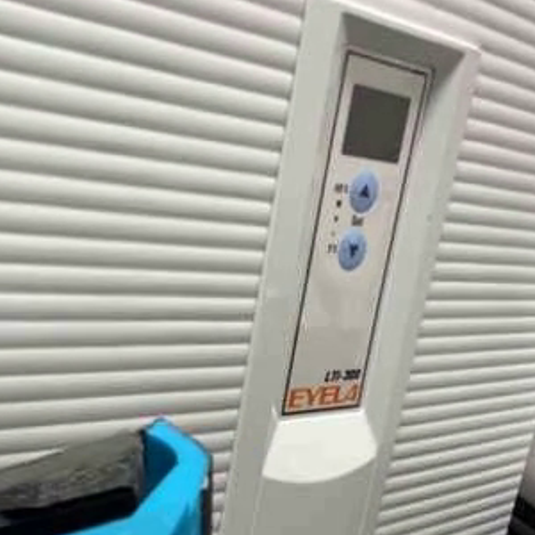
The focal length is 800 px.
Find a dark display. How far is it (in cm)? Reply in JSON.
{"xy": [377, 118], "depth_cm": 25.4}
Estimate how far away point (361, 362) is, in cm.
28.3
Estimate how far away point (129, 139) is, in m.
0.204
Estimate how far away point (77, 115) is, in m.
0.194
